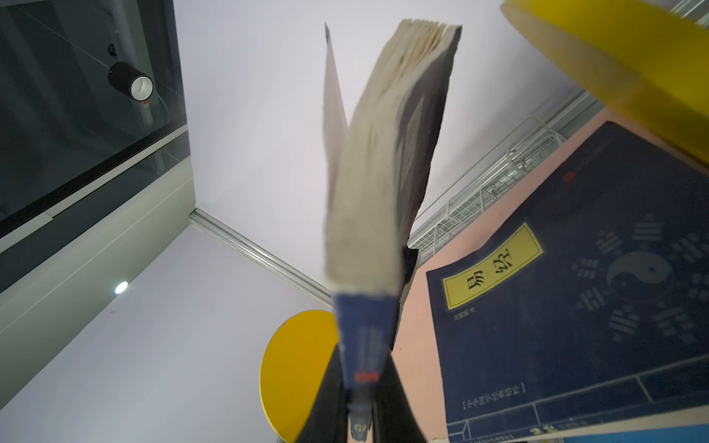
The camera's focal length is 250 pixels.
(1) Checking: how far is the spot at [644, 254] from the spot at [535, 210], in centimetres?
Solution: around 7.4 cm
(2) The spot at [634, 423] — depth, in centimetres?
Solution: around 10.7 cm
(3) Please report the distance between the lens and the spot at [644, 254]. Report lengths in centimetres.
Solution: around 11.7 cm
